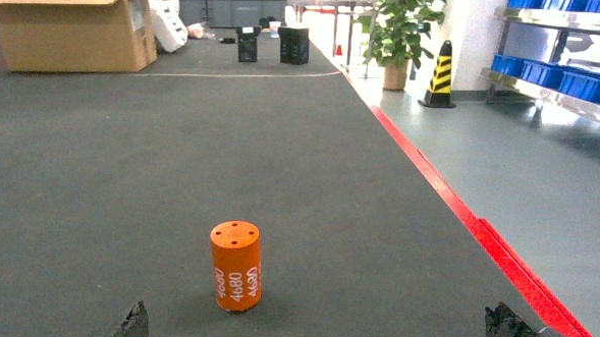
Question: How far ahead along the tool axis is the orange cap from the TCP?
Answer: 21.4 cm

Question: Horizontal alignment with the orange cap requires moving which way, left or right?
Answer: Left

